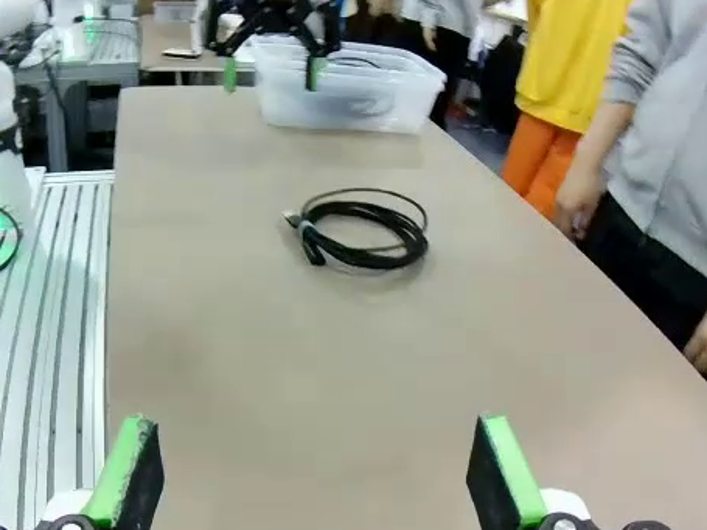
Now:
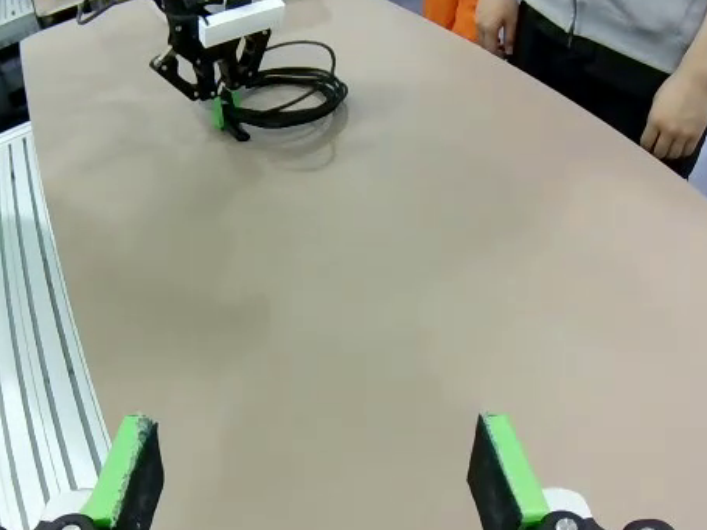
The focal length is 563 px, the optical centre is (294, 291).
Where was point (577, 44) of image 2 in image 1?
[649, 246]
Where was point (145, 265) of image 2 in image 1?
[192, 357]
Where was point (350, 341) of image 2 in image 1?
[376, 494]
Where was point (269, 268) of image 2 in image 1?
[314, 398]
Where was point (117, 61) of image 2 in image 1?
[211, 142]
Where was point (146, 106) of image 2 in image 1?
[230, 198]
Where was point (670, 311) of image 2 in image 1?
out of view
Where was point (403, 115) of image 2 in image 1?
[474, 281]
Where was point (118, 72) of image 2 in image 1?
[210, 154]
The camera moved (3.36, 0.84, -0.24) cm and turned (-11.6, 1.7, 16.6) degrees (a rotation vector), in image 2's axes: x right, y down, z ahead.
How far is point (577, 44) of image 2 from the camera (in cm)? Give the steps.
Match in image 1: (649, 246)
Lens distortion: too large to triangulate
Depth ≈ 73.9 cm
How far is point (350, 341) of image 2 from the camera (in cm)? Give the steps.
Match in image 1: (376, 494)
Lens distortion: too large to triangulate
Depth ≈ 39.7 cm
